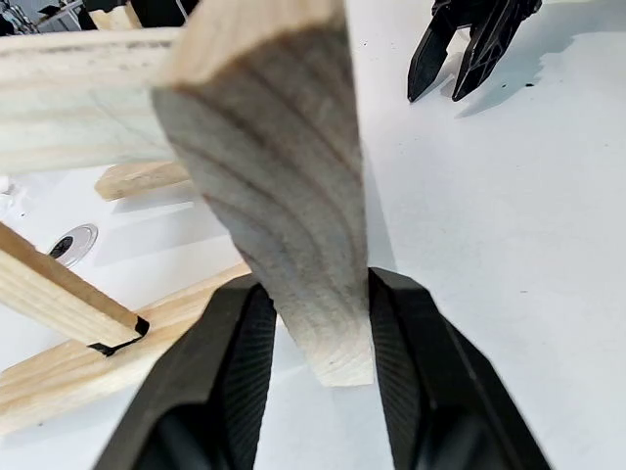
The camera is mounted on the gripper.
How far does the surface at x=166, y=115 lie from the point of view of this shot, in centimeters? Leave out the unit.
=> 4.7
How far does the surface at x=491, y=261 lie from the point of view of this shot, in centimeters? Leave out the unit.
=> 15.7
How far does the surface at x=155, y=347 lie from the point of view of this shot, in centimeters? Leave out the unit.
=> 15.2
How far does the surface at x=343, y=421 lie from the point of view of this shot, in centimeters? Leave out the unit.
=> 13.0
How far does the surface at x=527, y=95 lie from the point of view of this shot, in centimeters? Leave out the unit.
=> 22.2
How far does the surface at x=520, y=283 lie from the point of view of this shot, in centimeters? Leave out the unit.
=> 14.6
Find the distance between the surface at x=115, y=109 and the camera. Measure in centimeters. Leave out the unit.
=> 7.3
